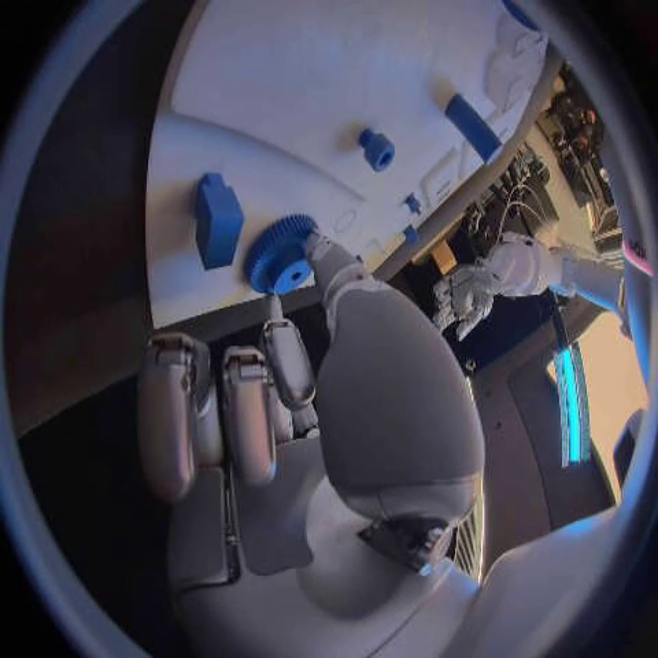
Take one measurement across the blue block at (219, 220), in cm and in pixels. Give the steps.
Real span ≈ 3.1 cm
Endpoints: (217, 174), (221, 266)
Span in the image = √((221 − 217)² + (266 − 174)²) = 92 px
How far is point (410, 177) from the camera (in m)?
0.145
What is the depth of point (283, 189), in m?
0.085
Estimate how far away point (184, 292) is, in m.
0.097
